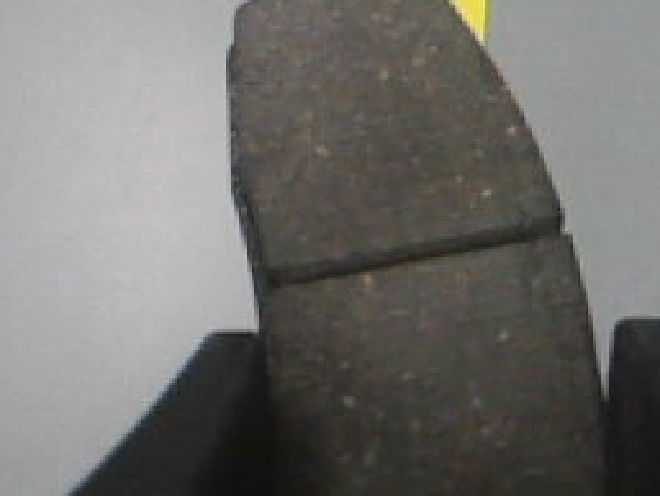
Prompt: What's the distance from my viewpoint to point (514, 368)? Answer in cm. No need to be exact.
Response: Point (514, 368) is at a depth of 11 centimeters.

Prompt: What's the distance from my viewpoint to point (414, 312)? Answer in cm. No need to be exact.
Response: Point (414, 312) is at a depth of 11 centimeters.

Prompt: What's the distance from my viewpoint to point (517, 91)? Answer in cm. No need to be exact.
Response: Point (517, 91) is at a depth of 137 centimeters.

Prompt: What's the distance from my viewpoint to point (314, 286)? Answer in cm. No need to be exact.
Response: Point (314, 286) is at a depth of 11 centimeters.

Prompt: What's the distance from my viewpoint to point (365, 299)? Answer in cm. No need to be exact.
Response: Point (365, 299) is at a depth of 11 centimeters.

Prompt: What's the distance from my viewpoint to point (448, 111)? Answer in cm. No need to be exact.
Response: Point (448, 111) is at a depth of 12 centimeters.

